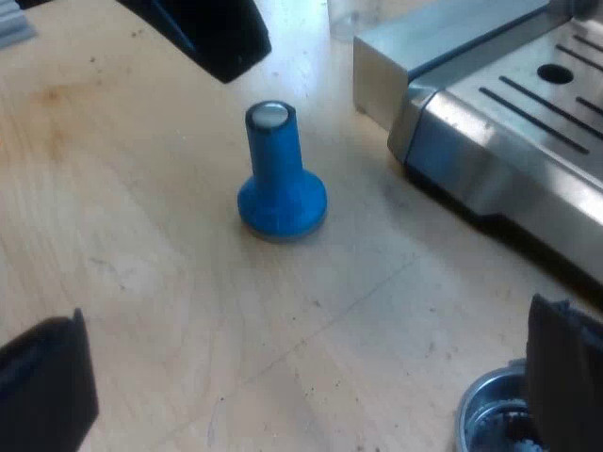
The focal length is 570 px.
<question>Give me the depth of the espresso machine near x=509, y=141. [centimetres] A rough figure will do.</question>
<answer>28 centimetres</answer>
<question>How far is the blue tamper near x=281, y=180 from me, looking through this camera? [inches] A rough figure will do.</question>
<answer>12 inches</answer>
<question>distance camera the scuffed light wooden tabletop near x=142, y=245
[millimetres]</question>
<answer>323 millimetres</answer>
